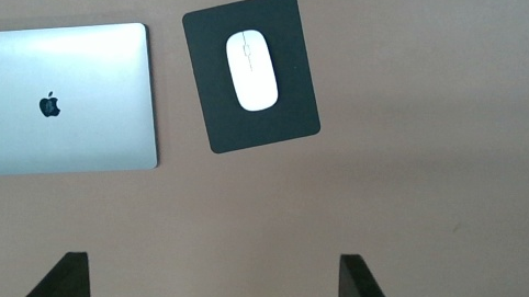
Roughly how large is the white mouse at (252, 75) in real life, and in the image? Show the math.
True size ≈ 11.1 cm
Edges: (242, 32), (261, 109)
Size in the image = √((261 − 242)² + (109 − 32)²) = 79 px
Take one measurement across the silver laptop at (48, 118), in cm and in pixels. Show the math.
True size ≈ 21.2 cm
Edges: (43, 29), (52, 173)
Size in the image = √((52 − 43)² + (173 − 29)²) = 144 px
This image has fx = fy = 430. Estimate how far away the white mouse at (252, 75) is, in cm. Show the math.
Depth = focal length × true size / size in the image = 430 × 11.1 / 79 = 60.4 cm
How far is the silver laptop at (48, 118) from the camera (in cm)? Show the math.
Depth = focal length × true size / size in the image = 430 × 21.2 / 144 = 63.3 cm
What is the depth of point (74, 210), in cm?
65.2
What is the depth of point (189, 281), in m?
0.67
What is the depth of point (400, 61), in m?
0.61
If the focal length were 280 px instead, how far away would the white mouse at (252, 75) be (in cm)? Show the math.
Depth = focal length × true size / size in the image = 280 × 11.1 / 79 = 39.3 cm
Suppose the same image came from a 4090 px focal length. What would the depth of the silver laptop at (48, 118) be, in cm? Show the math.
Depth = focal length × true size / size in the image = 4090 × 21.2 / 144 = 602.1 cm
